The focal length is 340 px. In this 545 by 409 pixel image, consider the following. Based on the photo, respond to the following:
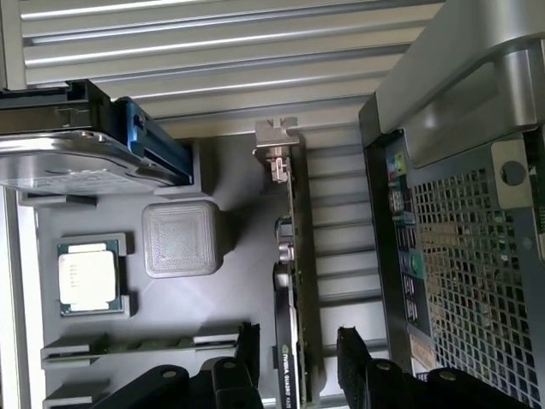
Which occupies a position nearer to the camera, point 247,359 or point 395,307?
point 247,359

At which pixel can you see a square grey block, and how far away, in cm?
[181,238], 12.7 cm

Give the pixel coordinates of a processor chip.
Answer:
[86,274]

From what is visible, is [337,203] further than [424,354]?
Yes

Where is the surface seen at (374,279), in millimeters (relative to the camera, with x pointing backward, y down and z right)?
(-268, 60, 82)

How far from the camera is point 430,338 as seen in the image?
21.3cm

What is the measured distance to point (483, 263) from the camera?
15.0cm

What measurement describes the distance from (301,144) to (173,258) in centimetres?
17.4

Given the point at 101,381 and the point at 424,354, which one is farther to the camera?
the point at 101,381

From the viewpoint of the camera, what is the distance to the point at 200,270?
5.04 inches

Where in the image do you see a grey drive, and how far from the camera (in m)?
(67, 144), 0.125 m

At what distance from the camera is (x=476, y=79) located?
0.446 ft

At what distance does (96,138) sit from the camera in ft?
0.415

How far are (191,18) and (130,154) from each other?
0.189 metres

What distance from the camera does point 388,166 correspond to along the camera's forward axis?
253mm

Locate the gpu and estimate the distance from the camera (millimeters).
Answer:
(293, 281), 189 millimeters

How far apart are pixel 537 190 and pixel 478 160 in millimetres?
30

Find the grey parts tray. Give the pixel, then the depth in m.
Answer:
(212, 307), 0.263 m

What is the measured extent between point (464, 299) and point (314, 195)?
13.3 centimetres

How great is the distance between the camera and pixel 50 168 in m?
0.151

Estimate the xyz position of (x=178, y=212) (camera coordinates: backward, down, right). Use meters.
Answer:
(-0.128, 0.003, -0.036)

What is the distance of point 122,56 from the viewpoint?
0.280 meters
